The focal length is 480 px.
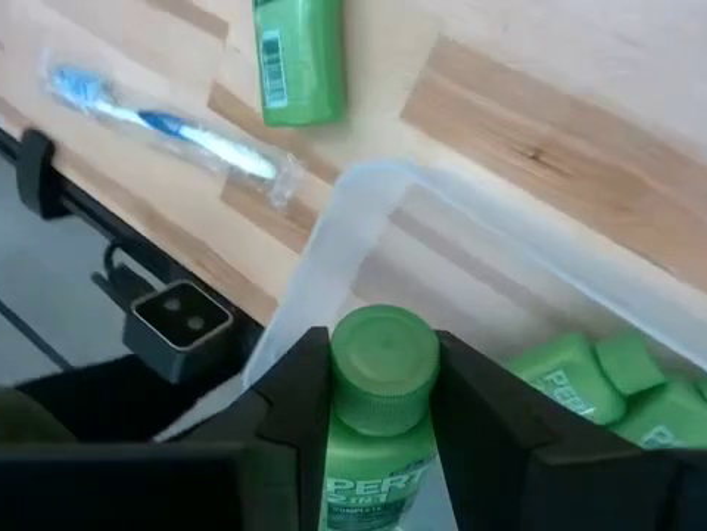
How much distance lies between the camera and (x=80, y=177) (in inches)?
12.49

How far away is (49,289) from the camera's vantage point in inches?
66.58

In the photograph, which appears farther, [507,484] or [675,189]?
[675,189]

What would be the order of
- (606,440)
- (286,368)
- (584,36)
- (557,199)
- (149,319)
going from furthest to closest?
(149,319)
(557,199)
(584,36)
(286,368)
(606,440)

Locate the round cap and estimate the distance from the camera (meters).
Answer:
[382,351], 0.091 meters

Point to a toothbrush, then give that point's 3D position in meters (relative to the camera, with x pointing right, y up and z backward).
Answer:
(165, 126), at (-0.103, 0.076, -0.259)

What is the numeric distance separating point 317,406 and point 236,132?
8.25 inches

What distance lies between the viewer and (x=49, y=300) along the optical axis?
5.610 ft

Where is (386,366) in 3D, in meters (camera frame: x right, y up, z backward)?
(0.006, -0.019, -0.089)

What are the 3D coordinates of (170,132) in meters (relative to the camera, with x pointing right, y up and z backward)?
(-0.100, 0.073, -0.257)

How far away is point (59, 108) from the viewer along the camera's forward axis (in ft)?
1.002

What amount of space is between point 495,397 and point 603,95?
15.2 cm

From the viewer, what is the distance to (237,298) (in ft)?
0.943

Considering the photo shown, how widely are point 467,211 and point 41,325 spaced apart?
201.7 centimetres

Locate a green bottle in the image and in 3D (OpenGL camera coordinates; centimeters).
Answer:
[302, 59], at (-2.1, 8.6, -20.0)

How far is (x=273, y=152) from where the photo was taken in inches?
9.72

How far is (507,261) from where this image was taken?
21.3 centimetres

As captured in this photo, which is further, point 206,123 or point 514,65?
point 206,123

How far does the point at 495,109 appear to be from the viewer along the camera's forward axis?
19.7cm

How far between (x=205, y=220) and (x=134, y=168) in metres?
0.060
